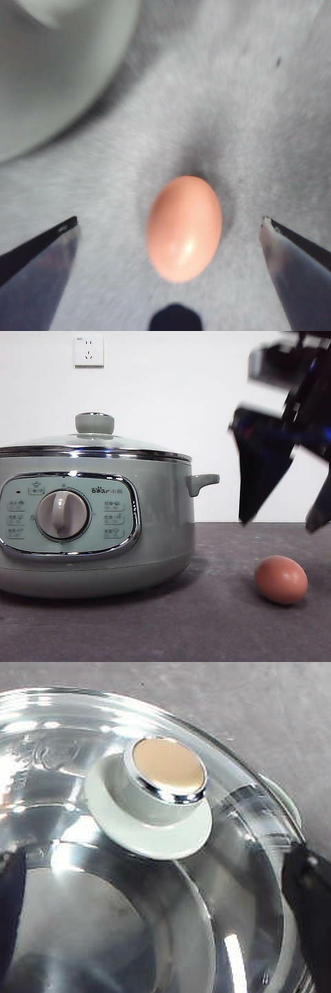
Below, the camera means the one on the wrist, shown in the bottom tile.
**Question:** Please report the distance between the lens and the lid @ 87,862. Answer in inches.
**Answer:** 16.0 in

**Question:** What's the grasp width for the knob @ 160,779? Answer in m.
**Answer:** 0.056 m

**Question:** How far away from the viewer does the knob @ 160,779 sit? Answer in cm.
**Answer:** 25.6 cm

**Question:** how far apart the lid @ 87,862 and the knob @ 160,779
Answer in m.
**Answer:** 0.174 m

